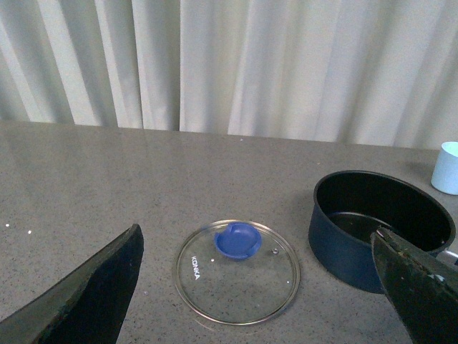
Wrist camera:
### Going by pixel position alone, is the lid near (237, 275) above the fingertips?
no

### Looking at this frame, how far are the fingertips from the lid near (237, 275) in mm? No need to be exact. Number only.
294

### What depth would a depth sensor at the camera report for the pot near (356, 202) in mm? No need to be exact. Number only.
468

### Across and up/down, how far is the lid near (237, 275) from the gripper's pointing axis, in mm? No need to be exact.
right: 4, down: 231

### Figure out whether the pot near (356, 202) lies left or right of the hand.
right

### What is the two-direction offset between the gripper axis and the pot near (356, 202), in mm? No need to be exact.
right: 203, down: 202

